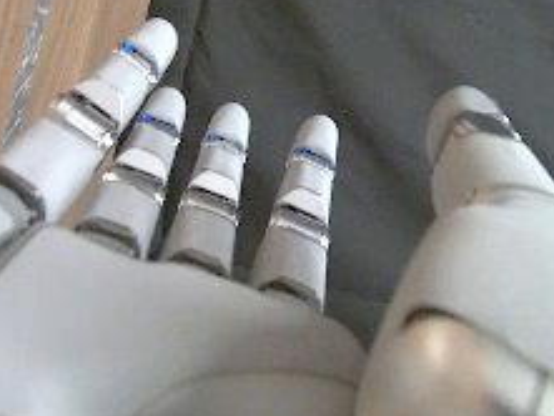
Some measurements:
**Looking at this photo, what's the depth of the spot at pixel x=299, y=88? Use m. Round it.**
about 0.55 meters

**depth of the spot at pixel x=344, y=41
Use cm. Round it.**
about 55 centimeters

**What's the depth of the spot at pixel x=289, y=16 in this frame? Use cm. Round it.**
about 54 centimeters

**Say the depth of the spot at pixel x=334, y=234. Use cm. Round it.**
about 55 centimeters

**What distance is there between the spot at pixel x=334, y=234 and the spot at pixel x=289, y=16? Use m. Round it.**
about 0.21 meters

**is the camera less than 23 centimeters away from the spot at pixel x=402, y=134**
no

